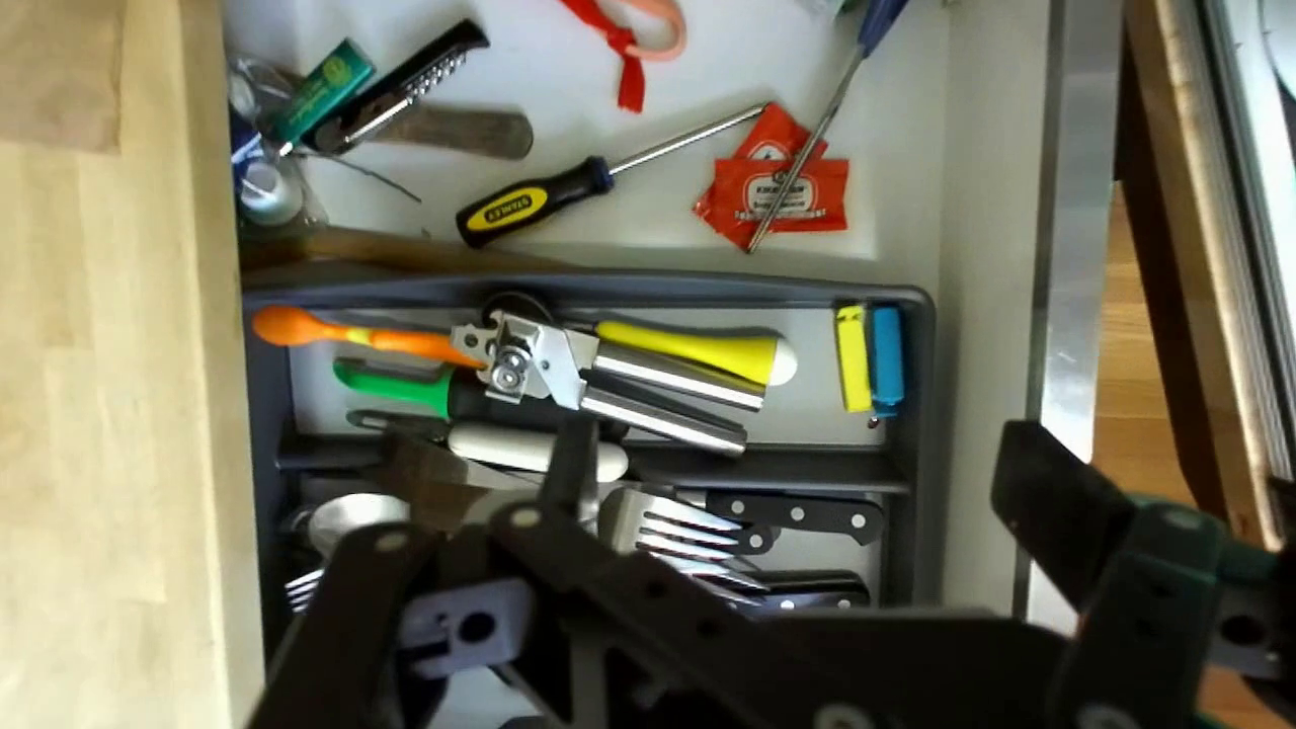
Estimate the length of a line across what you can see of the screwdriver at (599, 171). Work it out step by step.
Physical span ≈ 16.7 cm
Edges: (460, 231), (725, 117)
Apparent span = sqrt((725 - 460)^2 + (231 - 117)^2) = 288 px
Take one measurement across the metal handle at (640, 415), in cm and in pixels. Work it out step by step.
Physical span ≈ 9.7 cm
Edges: (581, 399), (745, 445)
Apparent span = sqrt((745 - 581)^2 + (445 - 399)^2) = 170 px
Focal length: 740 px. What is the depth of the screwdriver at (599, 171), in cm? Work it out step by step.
Depth = focal length * physical span / apparent span = 740 * 16.7 / 288 = 42.9 cm
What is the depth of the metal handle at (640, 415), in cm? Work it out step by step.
Depth = focal length * physical span / apparent span = 740 * 9.7 / 170 = 42.2 cm
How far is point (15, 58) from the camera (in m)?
0.268
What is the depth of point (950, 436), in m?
0.392
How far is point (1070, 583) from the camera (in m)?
0.132
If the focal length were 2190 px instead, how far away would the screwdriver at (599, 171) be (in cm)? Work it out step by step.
Depth = focal length * physical span / apparent span = 2190 * 16.7 / 288 = 127.0 cm
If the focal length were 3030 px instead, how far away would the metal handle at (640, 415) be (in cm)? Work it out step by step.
Depth = focal length * physical span / apparent span = 3030 * 9.7 / 170 = 172.9 cm
